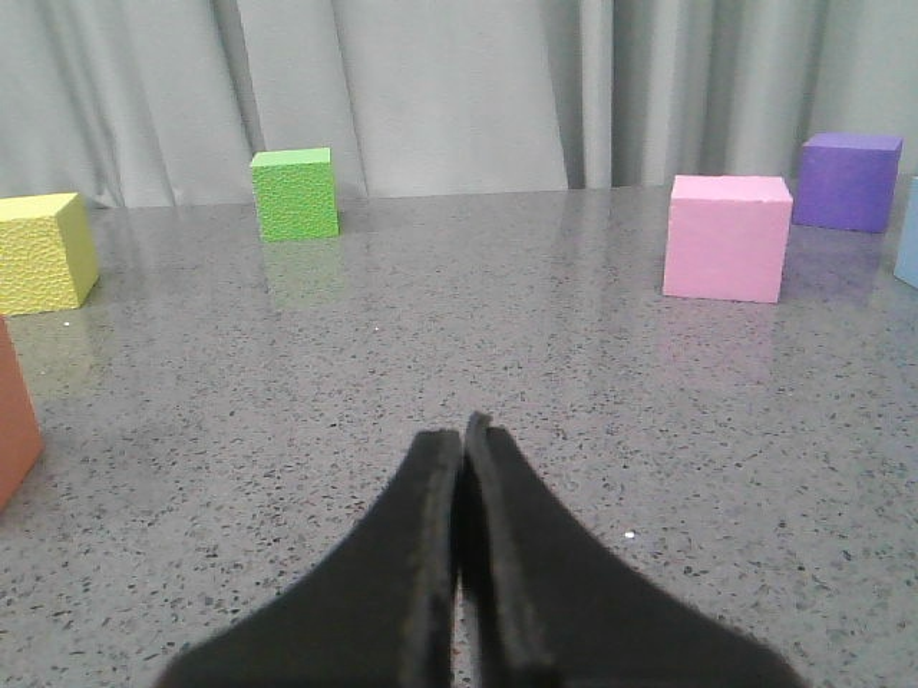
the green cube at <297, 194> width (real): 6 cm.
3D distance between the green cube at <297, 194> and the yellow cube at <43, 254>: 18 cm.
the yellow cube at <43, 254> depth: 42 cm.
